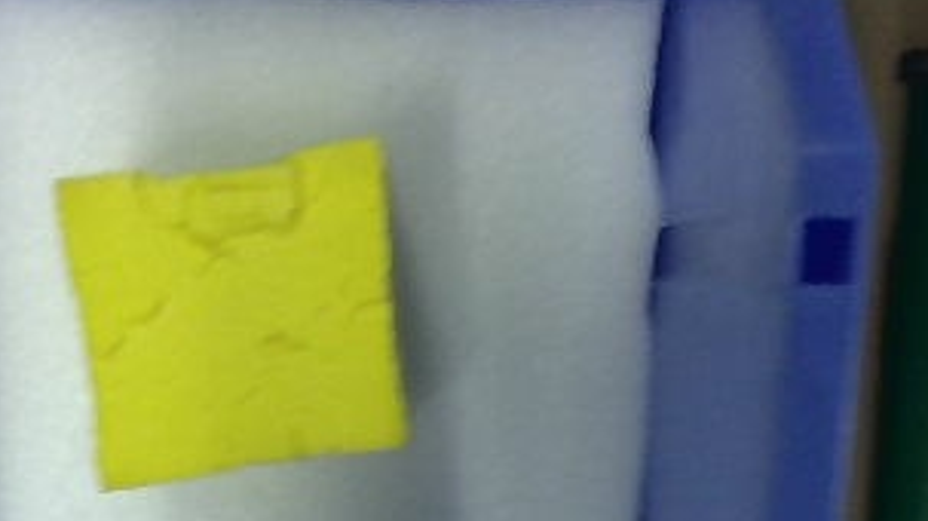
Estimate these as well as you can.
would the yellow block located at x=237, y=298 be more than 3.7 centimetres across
yep
